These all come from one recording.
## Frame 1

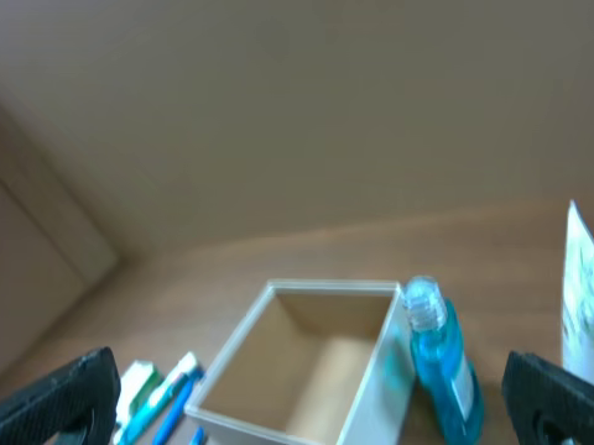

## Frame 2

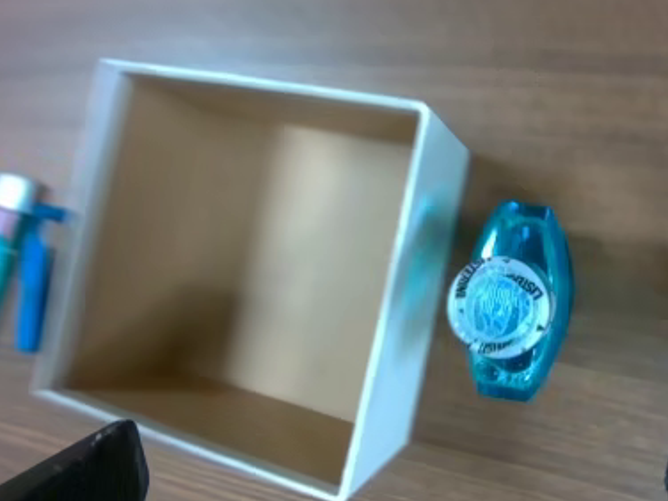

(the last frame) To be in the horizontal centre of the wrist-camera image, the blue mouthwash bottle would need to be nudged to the left.
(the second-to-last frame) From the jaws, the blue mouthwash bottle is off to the right as seen in the photo.
